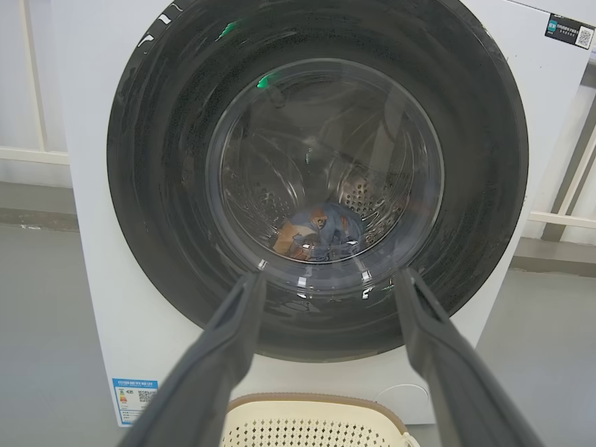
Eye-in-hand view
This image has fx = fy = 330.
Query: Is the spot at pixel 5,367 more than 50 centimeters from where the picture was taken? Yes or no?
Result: Yes.
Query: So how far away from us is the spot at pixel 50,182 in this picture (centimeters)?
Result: 118.3 centimeters.
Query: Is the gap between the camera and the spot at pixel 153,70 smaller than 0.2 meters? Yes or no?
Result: No.
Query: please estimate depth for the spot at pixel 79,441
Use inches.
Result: 21.6 inches.
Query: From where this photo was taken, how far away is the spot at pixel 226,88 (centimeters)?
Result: 35.7 centimeters.
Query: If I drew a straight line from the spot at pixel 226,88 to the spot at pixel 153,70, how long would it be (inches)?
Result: 2.7 inches.
